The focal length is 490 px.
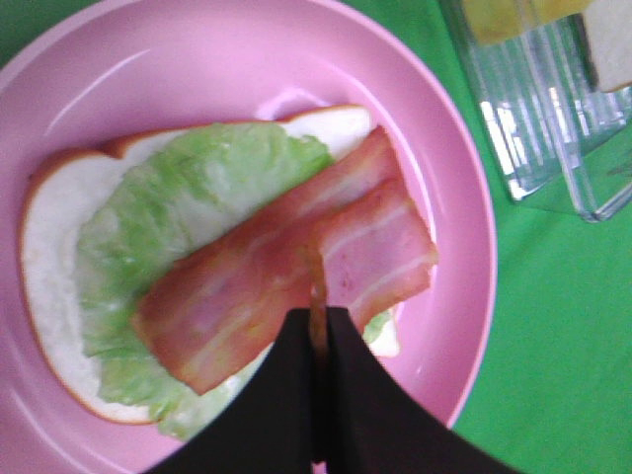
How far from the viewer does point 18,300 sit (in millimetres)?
153

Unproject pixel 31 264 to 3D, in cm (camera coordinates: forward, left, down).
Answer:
(14.6, 8.4, 1.4)

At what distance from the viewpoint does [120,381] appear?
0.511ft

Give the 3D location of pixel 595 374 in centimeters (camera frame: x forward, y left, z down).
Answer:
(31.1, -17.8, 10.1)

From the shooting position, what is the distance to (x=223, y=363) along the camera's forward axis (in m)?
0.16

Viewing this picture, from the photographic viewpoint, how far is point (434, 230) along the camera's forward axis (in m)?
0.23

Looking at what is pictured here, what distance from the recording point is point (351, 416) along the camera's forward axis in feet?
0.24

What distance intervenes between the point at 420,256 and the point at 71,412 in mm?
137

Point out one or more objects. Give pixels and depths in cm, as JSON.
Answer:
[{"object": "white bread slice", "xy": [54, 227], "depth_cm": 14.7}, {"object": "green lettuce leaf", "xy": [179, 211], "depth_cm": 15.5}, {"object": "bacon strip", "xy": [238, 297], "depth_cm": 15.7}]

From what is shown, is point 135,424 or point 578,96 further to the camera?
point 578,96

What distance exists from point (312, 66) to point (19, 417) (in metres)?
0.16

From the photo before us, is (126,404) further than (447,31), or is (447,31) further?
(447,31)

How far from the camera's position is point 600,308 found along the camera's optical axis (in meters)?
0.31

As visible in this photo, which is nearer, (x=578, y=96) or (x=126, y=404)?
(x=126, y=404)

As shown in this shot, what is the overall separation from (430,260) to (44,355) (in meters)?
0.14

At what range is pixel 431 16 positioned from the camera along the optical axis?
0.24m

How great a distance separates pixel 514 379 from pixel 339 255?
16.3 cm

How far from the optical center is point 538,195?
0.28 meters
